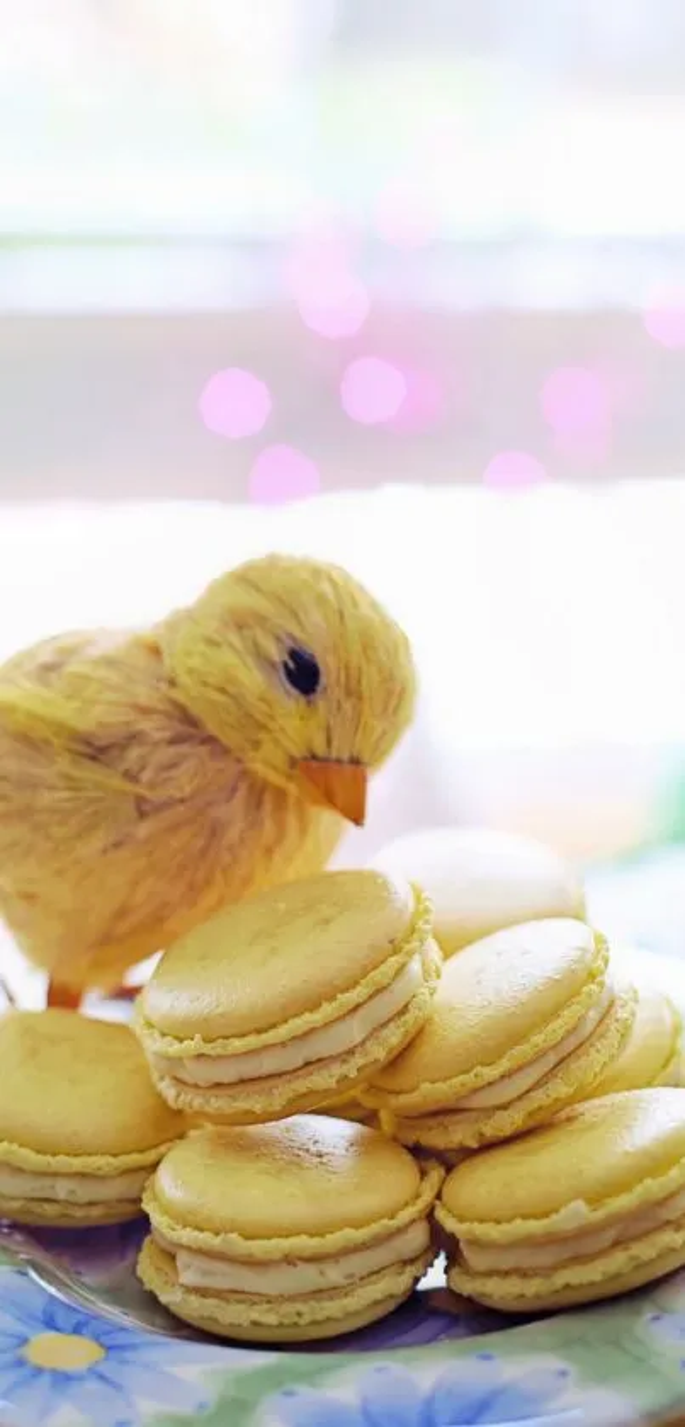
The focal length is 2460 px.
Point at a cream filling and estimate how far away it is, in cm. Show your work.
Position in the image: (303, 1045)
Edge pixels: (174, 1079), (422, 983)
Span in pixels = √((422 − 174)² + (1079 − 983)²) = 266 px
Real span ≈ 4.1 cm
Distance = focal length × real span ÷ span in pixels = 2460 × 4.1 ÷ 266 = 37.9 cm
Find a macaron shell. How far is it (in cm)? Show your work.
Position in the image: (277, 1310)
Edge pixels: (155, 1296), (403, 1300)
Span in pixels = √((403 − 155)² + (1300 − 1296)²) = 248 px
Real span ≈ 3.8 cm
Distance = focal length × real span ÷ span in pixels = 2460 × 3.8 ÷ 248 = 37.7 cm
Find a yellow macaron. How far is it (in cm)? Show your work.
Position in the image: (288, 1228)
Edge pixels: (145, 1242), (430, 1211)
Span in pixels = √((430 − 145)² + (1242 − 1211)²) = 287 px
Real span ≈ 4.4 cm
Distance = focal length × real span ÷ span in pixels = 2460 × 4.4 ÷ 287 = 37.7 cm
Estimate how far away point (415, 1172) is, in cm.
38.6
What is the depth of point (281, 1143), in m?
0.39
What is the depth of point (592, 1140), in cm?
37.5
